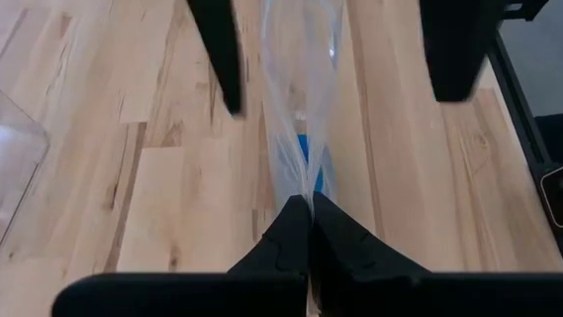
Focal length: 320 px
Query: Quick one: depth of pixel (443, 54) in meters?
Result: Roughly 0.09 meters.
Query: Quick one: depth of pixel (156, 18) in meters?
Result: Roughly 0.41 meters.
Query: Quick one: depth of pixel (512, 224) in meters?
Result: Roughly 0.27 meters.
